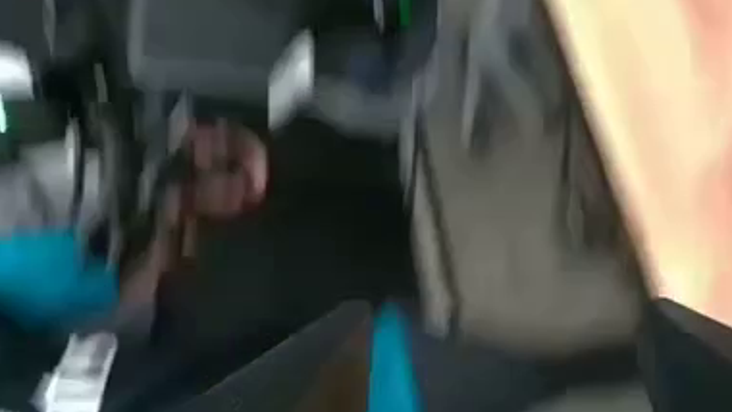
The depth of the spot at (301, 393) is 7.3 cm.
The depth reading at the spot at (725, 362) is 7.2 cm.
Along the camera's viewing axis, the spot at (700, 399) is 7.8 cm out.
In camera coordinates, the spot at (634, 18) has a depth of 45.6 cm.
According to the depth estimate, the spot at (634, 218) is 43.2 cm from the camera.
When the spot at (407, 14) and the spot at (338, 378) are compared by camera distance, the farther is the spot at (407, 14).
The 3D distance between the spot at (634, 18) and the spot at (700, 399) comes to 44.5 cm.
